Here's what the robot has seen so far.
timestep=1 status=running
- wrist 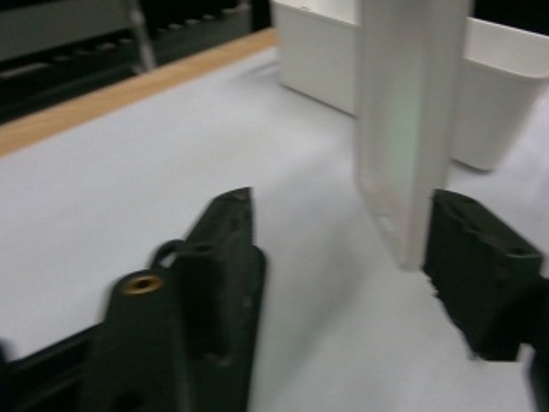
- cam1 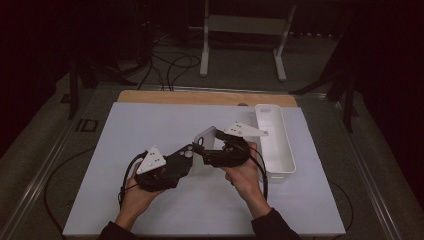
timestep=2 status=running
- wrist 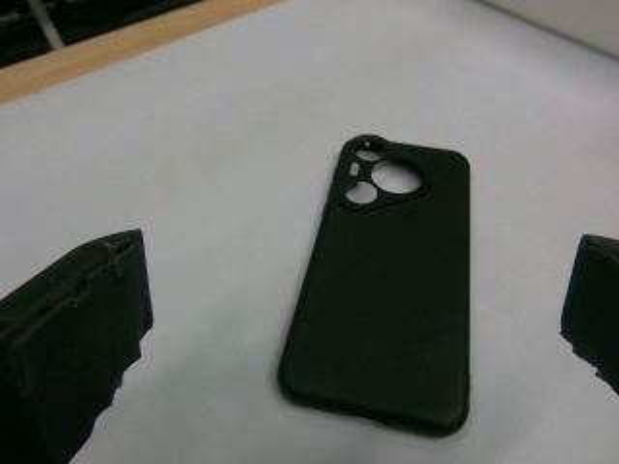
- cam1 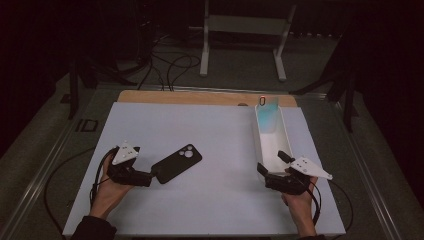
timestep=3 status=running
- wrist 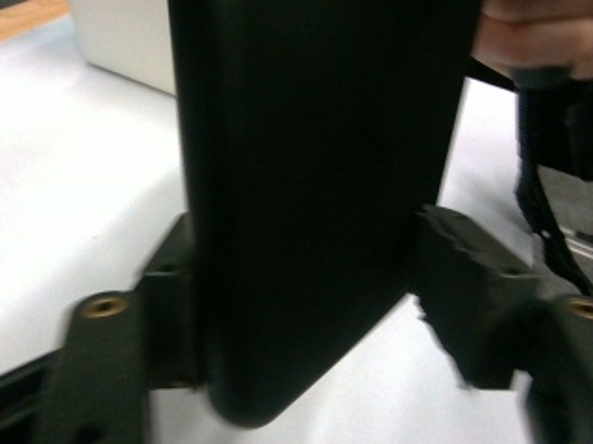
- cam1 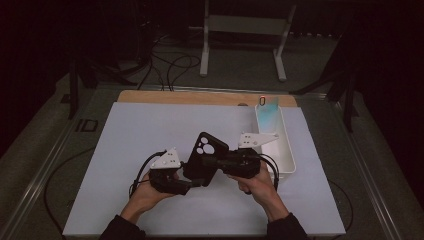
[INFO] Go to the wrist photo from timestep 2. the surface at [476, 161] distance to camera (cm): 26.0
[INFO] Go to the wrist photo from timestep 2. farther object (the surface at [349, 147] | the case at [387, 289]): surface at [349, 147]
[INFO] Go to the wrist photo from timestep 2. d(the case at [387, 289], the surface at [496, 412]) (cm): 6.7
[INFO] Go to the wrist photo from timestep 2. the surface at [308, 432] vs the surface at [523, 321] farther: surface at [523, 321]
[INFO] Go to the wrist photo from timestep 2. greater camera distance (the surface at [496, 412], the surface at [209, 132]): surface at [209, 132]
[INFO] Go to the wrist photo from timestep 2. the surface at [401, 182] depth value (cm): 24.0
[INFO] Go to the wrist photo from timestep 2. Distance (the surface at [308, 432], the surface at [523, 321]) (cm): 11.0
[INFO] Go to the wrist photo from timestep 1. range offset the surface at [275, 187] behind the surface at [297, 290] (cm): 7.3
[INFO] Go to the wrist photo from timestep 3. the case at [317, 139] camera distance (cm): 7.5
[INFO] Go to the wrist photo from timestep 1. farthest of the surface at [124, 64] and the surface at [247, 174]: surface at [124, 64]
